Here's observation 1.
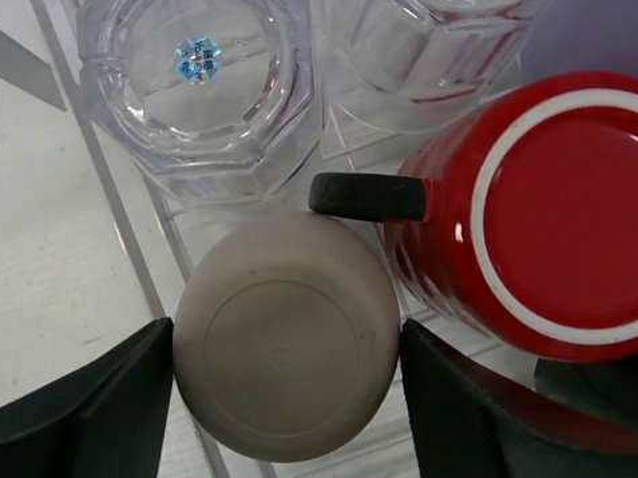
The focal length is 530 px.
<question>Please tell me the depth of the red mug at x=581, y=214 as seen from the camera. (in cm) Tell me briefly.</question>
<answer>That's 14.7 cm.</answer>
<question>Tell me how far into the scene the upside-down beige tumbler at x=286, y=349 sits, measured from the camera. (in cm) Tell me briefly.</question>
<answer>Close to 12.7 cm.</answer>
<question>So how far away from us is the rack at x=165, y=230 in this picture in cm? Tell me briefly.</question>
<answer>About 27.1 cm from the camera.</answer>
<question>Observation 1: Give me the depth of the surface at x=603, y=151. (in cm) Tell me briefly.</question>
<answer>It's roughly 14.6 cm from the lens.</answer>
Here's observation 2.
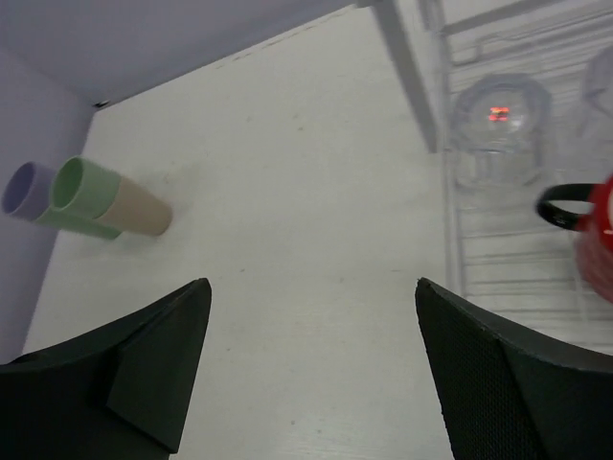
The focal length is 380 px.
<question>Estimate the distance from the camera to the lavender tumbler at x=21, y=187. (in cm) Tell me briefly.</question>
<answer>It's roughly 56.5 cm from the lens.</answer>
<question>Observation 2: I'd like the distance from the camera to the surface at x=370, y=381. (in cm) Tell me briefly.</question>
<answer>It's about 37.3 cm away.</answer>
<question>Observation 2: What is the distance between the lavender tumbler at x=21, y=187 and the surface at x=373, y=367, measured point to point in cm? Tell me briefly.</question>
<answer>My estimate is 57.6 cm.</answer>
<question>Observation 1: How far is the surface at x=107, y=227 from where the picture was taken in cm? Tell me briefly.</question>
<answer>27.0 cm from the camera.</answer>
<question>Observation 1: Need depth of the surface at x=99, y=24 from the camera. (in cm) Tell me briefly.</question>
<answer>Around 14.2 cm.</answer>
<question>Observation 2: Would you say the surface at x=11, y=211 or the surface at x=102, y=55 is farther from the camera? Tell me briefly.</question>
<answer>I'd go with the surface at x=102, y=55.</answer>
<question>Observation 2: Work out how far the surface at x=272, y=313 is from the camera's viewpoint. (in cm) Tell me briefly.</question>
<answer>About 45.4 cm.</answer>
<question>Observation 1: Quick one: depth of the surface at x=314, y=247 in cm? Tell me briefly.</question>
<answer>Roughly 12.9 cm.</answer>
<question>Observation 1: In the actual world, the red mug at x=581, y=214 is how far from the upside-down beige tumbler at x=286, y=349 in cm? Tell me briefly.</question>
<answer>Best guess: 8.8 cm.</answer>
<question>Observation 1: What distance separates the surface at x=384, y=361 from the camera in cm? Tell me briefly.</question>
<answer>Looks like 12.9 cm.</answer>
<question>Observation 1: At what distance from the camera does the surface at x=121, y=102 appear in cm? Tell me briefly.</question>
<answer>Depth: 14.3 cm.</answer>
